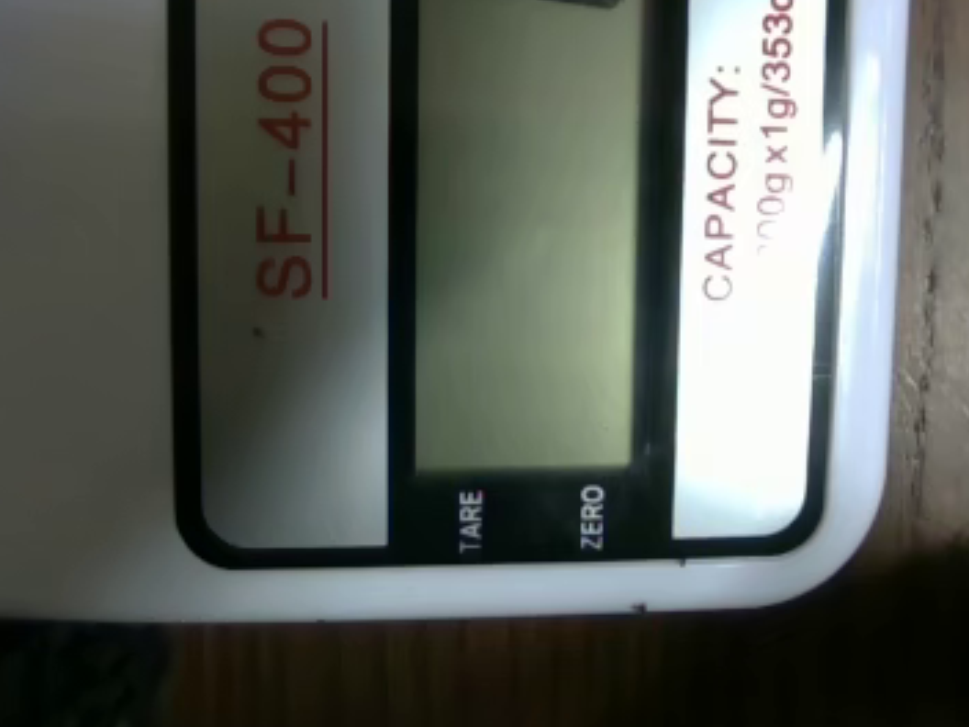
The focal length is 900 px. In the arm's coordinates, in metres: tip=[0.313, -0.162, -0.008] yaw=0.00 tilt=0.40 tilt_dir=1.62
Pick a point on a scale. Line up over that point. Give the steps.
Scale: pixel (301, 155)
Going straight down, the gripper lands at: (577, 619)
Error right in the image ≈ -0.023 m
Error up in the image ≈ 0.047 m
Image right, in the arm's axes = (cos(yaw), sin(yaw)) = (cos(0.00), sin(0.00)) = (1.000, 0.000)
Image up, in the arm's axes = (-sin(yaw), cos(yaw)) = (0.000, 1.000)
Move = error right * image right + error up * image up = -0.023 * (1.000, 0.000) + 0.047 * (0.000, 1.000) = (-0.023, 0.047) m
New position = tip + move = (0.313, -0.162) + (-0.023, 0.047) = (0.290, -0.115) m
Length of the move = sqrt((-0.023)^2 + 0.047^2) = 0.052 m
Lined up before moving (within 0.02 m)? 0.052 >= 0.02, so no
